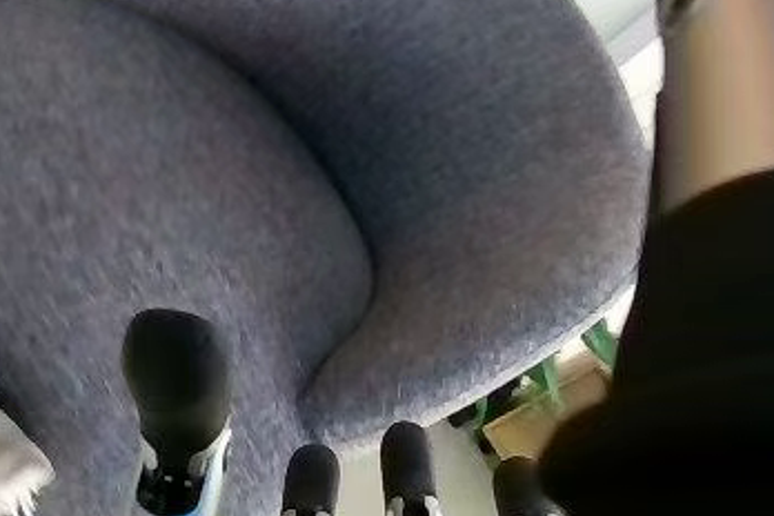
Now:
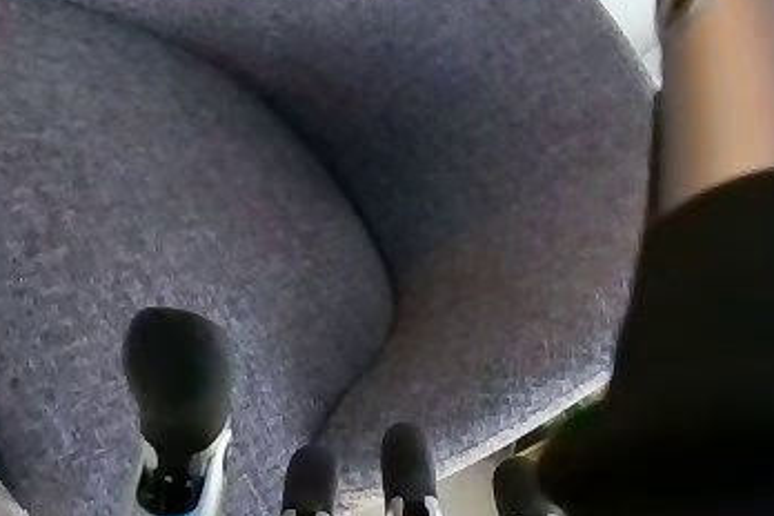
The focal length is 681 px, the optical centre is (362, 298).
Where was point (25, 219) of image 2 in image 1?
[35, 190]
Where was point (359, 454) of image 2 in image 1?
[344, 411]
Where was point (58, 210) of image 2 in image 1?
[65, 182]
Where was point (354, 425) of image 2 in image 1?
[338, 382]
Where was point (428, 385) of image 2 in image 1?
[405, 347]
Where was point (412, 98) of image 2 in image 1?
[390, 81]
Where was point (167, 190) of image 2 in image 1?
[162, 164]
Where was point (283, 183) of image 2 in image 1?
[268, 160]
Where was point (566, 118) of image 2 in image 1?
[535, 102]
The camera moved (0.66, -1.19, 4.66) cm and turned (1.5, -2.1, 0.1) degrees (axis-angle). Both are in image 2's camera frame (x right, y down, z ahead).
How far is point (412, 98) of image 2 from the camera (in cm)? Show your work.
Match in image 1: (390, 81)
Lens distortion: small
Without the rotation = (390, 81) rotated by (-1.5, 2.1, -0.1) degrees = (414, 100)
Disparity in x = 414 - 412 = 2 px, too small to triangulate
Depth by eye ~ 87.4 cm
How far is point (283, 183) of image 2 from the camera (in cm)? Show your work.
Match in image 1: (268, 160)
Lens distortion: small
Without the rotation = (268, 160) rotated by (-1.5, 2.1, -0.1) degrees = (293, 179)
Disparity in x = 293 - 283 = 10 px
Pixels from centre = 293 - 362 = -69 px
Depth = (focal length * move right - pixels from centre * move ahead) / disparity = (681 * 0.66 - (-69) * 4.66) / 10 = (449.46 - (-321.54)) / 10 = 771 / 10 = 77.1 cm
